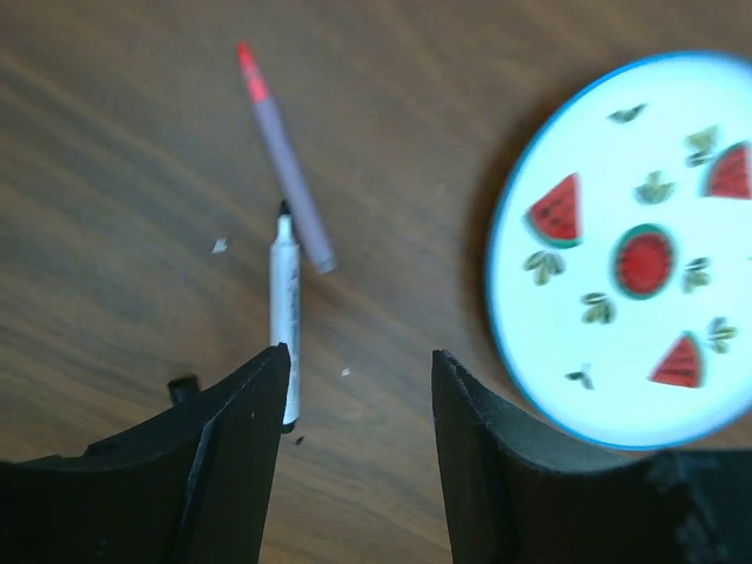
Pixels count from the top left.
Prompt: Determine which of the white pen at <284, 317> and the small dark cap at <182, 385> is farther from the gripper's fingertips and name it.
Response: small dark cap

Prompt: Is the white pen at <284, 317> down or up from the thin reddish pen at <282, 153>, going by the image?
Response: down

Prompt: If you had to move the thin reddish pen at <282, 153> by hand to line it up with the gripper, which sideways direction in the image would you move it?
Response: right

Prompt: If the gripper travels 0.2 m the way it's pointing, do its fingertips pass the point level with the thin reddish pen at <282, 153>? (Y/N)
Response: Y

